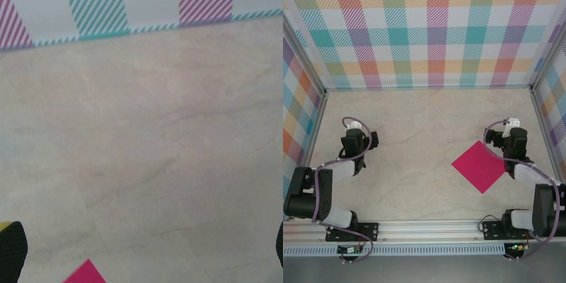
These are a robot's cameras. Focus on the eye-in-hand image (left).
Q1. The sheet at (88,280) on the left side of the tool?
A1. Yes.

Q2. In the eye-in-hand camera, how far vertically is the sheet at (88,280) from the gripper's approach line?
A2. About 0.114 metres down.

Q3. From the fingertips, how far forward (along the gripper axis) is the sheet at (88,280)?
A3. Approximately 0.061 metres.

